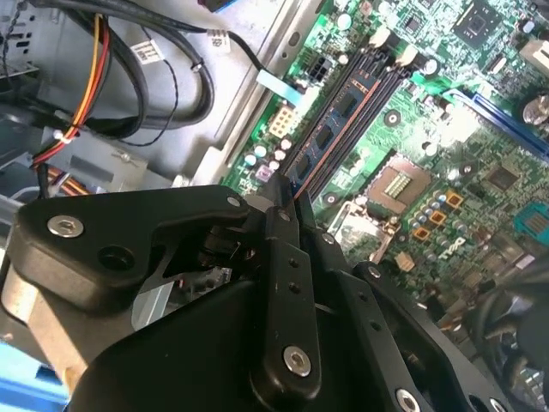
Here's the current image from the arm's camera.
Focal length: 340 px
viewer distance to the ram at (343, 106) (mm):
227
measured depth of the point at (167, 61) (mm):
230
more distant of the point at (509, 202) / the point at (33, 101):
point at (509, 202)
